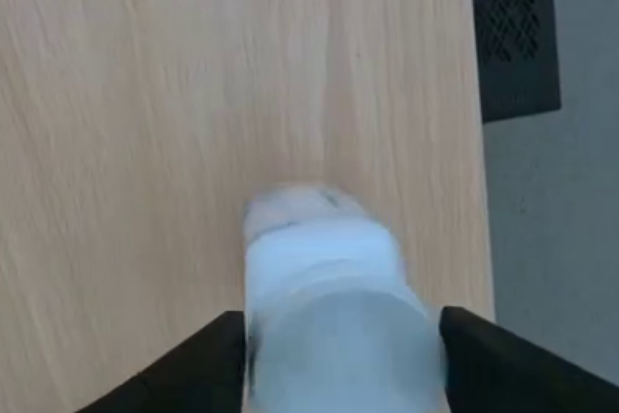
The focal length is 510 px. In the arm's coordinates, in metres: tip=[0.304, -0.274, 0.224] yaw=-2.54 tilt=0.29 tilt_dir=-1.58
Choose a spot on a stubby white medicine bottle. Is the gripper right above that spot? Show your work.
Stubby white medicine bottle: pixel (325, 328)
Where the gripper would land: (340, 332)
Gap right in the picture ≈ -0.008 m
Gap up in the picture ≈ 0.006 m
Picture right, in the arm's axes = (cos(yaw), sin(yaw)) = (cos(-2.54), sin(-2.54)) = (-0.824, -0.566)
Picture up, in the arm's axes = (-sin(yaw), cos(yaw)) = (0.566, -0.824)
Move = gap right × picture right + gap up × picture up = -0.008 × (-0.824, -0.566) + 0.006 × (0.566, -0.824) = (0.010, 0.000) m
New position = tip + move = (0.304, -0.274) + (0.010, 0.000) = (0.314, -0.274) m
Distance to move = √(0.010² + 0.000²) = 0.010 m
Lined up (within 0.02 m)? 0.010 < 0.02, so yes
